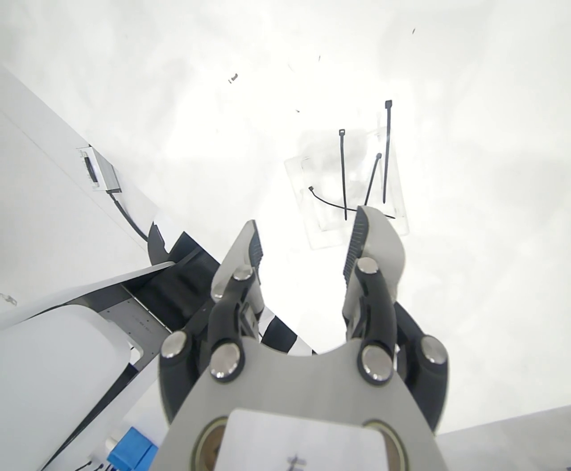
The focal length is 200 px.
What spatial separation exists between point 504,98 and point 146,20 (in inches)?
14.02

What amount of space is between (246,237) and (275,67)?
18.2 cm

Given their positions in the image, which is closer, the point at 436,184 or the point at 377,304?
the point at 377,304

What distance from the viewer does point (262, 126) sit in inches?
8.58

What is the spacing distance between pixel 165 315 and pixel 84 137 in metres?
0.548

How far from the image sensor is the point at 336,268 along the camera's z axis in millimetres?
251

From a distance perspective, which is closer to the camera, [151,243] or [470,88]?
[470,88]

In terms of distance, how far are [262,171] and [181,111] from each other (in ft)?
0.398

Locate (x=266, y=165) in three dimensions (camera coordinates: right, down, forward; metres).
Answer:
(-0.042, -0.064, 0.232)

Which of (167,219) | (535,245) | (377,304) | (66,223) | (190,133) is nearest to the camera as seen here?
(377,304)

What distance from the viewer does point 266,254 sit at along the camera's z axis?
0.273m

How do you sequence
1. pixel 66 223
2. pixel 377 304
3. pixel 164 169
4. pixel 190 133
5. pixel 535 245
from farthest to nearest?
pixel 66 223 → pixel 164 169 → pixel 190 133 → pixel 535 245 → pixel 377 304

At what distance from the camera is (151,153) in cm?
26.8

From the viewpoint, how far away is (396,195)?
20.4 cm

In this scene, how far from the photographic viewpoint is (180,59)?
0.715ft

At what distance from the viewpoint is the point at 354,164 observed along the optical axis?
206 mm

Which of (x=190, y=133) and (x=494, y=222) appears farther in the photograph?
(x=190, y=133)

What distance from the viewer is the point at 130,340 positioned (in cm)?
49.5

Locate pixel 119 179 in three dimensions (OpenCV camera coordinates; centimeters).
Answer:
(-112.4, -24.9, 122.0)

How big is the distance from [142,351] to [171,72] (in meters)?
0.617

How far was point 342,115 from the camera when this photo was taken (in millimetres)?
194

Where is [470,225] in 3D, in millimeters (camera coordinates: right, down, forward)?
(165, 4, 195)

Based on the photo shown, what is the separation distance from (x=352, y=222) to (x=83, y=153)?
1.645m
